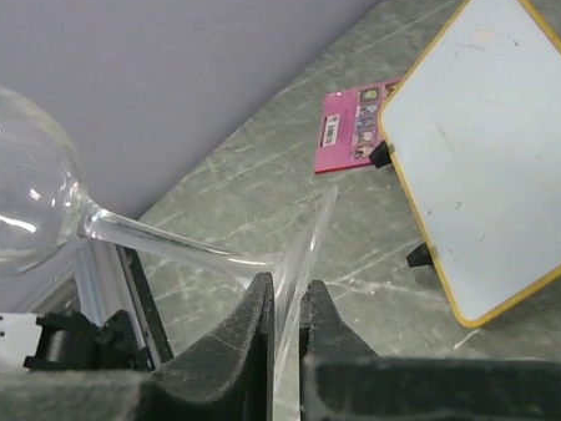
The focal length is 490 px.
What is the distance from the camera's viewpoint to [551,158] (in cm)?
38.8

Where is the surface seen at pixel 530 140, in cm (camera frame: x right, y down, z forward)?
(21.5, -6.1, 40.8)

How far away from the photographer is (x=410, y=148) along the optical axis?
545 mm

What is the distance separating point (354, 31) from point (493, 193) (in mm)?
442

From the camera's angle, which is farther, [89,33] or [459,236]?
[89,33]

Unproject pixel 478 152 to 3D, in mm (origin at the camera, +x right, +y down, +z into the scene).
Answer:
(189, -56, 459)

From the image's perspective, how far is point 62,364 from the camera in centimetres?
55.3

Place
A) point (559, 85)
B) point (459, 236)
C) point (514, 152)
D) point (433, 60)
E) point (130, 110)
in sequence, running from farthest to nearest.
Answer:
point (130, 110) > point (433, 60) > point (459, 236) > point (514, 152) > point (559, 85)

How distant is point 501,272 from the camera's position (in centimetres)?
41.4

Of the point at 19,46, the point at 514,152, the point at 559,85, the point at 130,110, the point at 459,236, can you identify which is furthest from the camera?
the point at 130,110

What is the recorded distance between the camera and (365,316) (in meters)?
0.526

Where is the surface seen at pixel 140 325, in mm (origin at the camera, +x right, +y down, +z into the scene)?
(-199, 164, 706)

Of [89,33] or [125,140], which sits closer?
[89,33]

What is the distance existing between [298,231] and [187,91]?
1.002 ft

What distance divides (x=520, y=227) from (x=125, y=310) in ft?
1.825

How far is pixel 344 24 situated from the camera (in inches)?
32.53

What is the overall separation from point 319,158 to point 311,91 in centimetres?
14.4

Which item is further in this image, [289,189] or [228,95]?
[228,95]

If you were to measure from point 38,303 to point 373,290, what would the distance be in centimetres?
62.2

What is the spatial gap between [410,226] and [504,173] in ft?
0.471

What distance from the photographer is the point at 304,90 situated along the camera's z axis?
0.772 metres

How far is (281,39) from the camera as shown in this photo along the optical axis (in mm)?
795

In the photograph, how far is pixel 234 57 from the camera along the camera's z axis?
2.561 feet
